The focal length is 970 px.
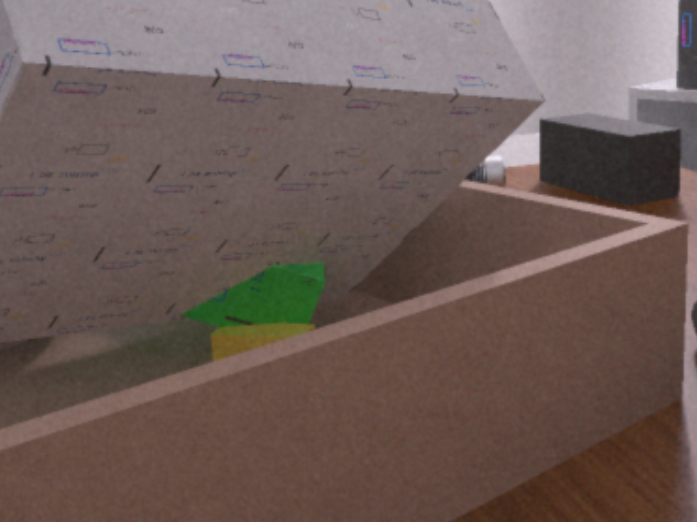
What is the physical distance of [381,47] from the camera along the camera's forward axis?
14.15 inches

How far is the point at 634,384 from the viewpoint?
370mm

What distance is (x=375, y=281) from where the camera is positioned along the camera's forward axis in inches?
20.92

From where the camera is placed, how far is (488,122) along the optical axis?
400 millimetres

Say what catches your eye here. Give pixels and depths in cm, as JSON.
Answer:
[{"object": "box", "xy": [163, 128], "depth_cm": 31.9}, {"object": "block", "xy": [611, 158], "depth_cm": 71.9}]

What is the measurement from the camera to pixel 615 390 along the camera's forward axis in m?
0.36

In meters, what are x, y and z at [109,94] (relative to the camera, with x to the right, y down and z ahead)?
(-0.069, -0.049, 0.293)

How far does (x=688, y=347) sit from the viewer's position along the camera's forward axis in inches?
17.51

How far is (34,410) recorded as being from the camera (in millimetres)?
423

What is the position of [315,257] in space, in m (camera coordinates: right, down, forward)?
(-0.014, -0.002, 0.456)

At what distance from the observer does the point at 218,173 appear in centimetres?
35.6
